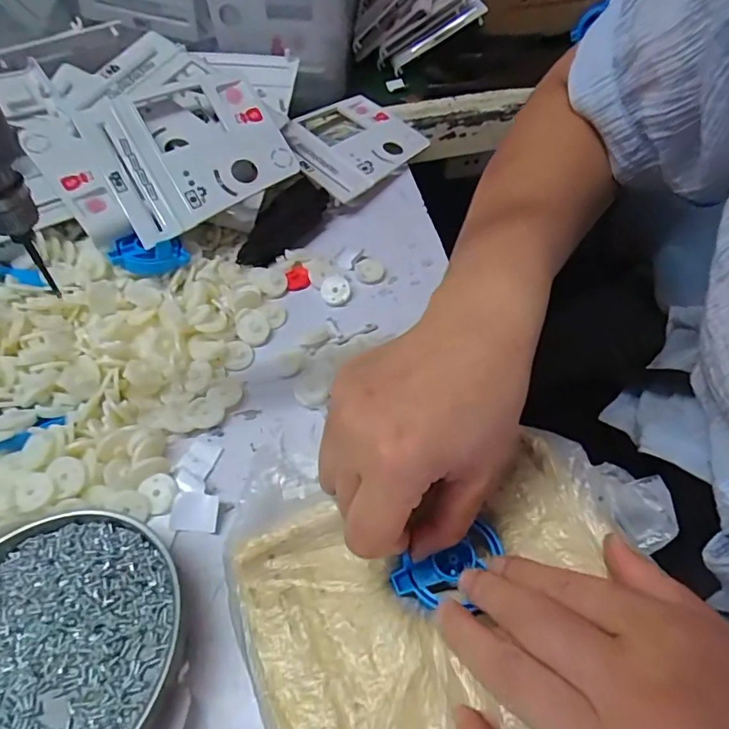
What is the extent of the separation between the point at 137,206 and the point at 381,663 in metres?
0.348

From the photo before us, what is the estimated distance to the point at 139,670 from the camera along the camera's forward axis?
24.5cm

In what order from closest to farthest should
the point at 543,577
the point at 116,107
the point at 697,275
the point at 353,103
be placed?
the point at 543,577
the point at 116,107
the point at 353,103
the point at 697,275

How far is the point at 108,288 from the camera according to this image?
379 millimetres

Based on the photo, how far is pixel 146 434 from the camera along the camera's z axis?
31.4 cm

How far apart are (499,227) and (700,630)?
0.190 m

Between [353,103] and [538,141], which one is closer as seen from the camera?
[538,141]

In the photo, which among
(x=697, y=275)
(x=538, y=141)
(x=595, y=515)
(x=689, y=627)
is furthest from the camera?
(x=697, y=275)

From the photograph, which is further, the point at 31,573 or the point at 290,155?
the point at 290,155

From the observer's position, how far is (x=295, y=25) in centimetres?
53.3

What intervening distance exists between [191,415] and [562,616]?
0.800 ft

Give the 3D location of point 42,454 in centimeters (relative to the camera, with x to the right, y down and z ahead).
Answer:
(-18.6, 5.2, 29.8)

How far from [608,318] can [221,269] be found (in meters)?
0.755

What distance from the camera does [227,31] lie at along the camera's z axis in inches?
21.25

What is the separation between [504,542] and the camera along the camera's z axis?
25.6 cm

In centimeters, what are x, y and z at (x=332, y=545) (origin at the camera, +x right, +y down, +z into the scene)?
(-1.6, 8.9, 25.5)

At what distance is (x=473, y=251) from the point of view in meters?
0.263

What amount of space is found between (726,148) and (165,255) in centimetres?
35.3

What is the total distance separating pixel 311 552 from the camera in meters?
0.254

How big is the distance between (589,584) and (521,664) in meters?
0.041

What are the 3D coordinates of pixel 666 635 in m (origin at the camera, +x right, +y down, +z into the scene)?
(0.099, 0.089, 0.169)

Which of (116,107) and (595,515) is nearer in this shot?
(595,515)

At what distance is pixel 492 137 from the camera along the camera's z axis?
571 millimetres
